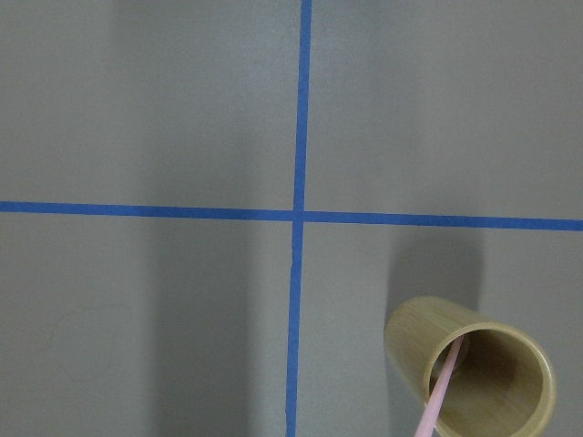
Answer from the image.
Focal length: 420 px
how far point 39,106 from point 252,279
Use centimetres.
26.1
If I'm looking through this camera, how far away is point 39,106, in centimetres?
40.1
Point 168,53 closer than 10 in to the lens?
no
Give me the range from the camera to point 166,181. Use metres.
0.395
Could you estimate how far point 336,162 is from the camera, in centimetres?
39.1
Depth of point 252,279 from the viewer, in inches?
15.4
